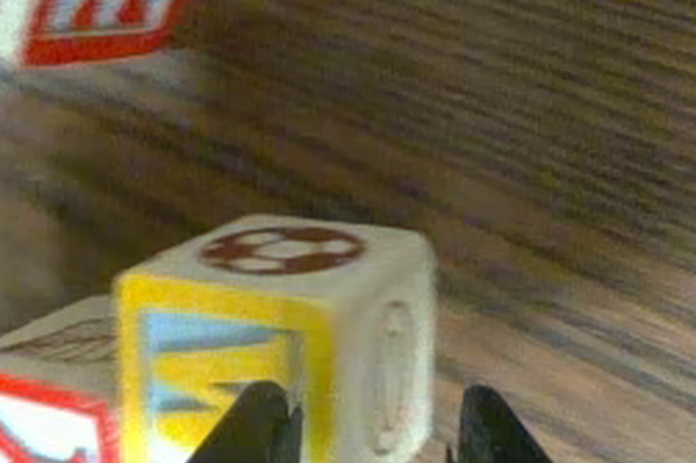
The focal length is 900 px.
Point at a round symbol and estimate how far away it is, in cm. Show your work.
Pixel: (267, 250)
Edges: (206, 249), (364, 249)
Apparent span = 364 - 206 = 158 px
Physical span ≈ 2.1 cm
Depth = focal length * physical span / apparent span = 900 * 2.1 / 158 = 12.0 cm
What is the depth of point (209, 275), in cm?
10.9
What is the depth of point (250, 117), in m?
0.135
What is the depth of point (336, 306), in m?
0.100
